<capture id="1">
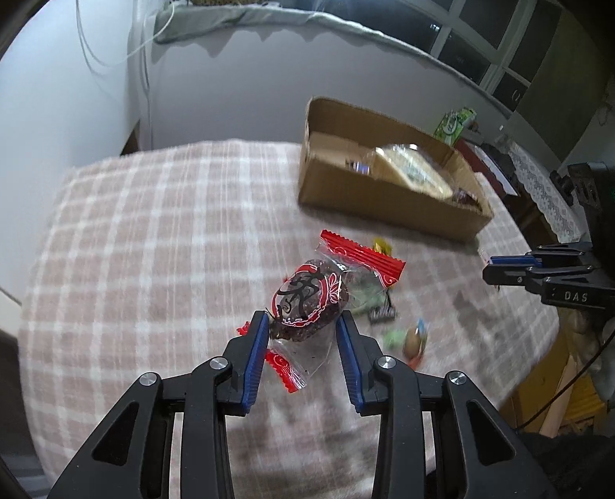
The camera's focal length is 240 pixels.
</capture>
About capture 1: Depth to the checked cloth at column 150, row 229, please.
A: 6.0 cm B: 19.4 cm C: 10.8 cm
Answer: B: 19.4 cm
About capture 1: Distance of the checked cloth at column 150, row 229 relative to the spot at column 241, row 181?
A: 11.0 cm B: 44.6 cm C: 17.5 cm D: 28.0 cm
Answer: A: 11.0 cm
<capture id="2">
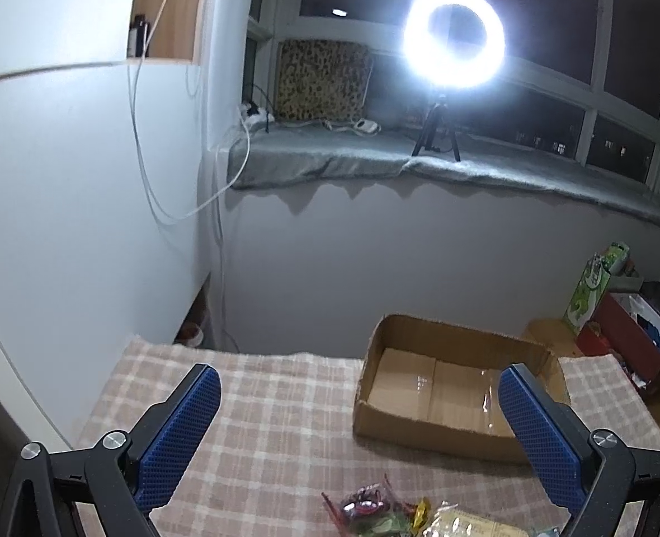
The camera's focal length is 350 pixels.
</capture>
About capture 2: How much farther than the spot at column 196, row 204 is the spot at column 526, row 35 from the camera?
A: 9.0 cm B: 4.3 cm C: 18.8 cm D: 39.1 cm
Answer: D: 39.1 cm
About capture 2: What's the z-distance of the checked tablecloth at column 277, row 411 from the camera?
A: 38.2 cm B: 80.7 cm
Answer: A: 38.2 cm
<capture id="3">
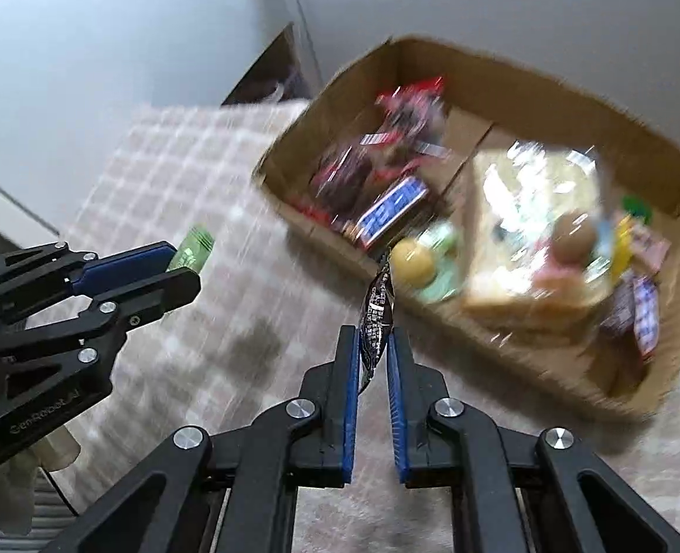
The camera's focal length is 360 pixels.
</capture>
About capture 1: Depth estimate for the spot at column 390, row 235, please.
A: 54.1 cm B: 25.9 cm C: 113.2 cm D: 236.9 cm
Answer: B: 25.9 cm
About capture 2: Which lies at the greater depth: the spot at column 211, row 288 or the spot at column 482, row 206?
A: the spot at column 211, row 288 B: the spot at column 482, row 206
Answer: A: the spot at column 211, row 288
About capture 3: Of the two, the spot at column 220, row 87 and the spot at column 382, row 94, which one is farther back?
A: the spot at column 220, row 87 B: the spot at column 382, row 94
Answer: A: the spot at column 220, row 87
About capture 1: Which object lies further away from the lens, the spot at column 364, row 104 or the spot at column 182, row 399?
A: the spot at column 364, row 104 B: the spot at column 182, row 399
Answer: A: the spot at column 364, row 104
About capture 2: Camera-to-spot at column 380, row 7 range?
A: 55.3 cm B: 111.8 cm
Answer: B: 111.8 cm
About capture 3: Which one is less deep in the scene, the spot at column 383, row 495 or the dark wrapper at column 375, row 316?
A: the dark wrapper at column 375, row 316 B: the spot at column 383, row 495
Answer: A: the dark wrapper at column 375, row 316
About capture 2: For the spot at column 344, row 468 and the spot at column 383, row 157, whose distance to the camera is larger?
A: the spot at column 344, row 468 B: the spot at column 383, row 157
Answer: B: the spot at column 383, row 157
